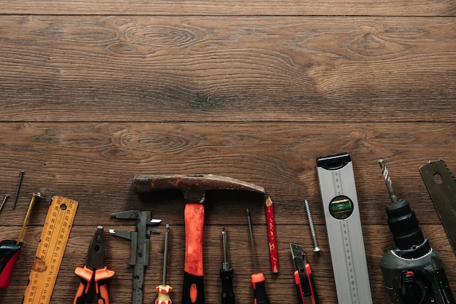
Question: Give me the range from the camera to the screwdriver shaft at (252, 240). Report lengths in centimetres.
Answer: 103.6

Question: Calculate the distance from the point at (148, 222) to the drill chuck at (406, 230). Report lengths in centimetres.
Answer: 40.2

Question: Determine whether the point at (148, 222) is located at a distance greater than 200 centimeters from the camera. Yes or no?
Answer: no

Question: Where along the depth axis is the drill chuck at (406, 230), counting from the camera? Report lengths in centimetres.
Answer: 99.0

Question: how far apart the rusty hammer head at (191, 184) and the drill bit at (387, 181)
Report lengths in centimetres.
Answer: 31.0

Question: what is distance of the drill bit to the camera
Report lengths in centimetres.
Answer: 102.9

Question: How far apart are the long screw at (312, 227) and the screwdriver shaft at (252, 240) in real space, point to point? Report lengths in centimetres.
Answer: 9.8

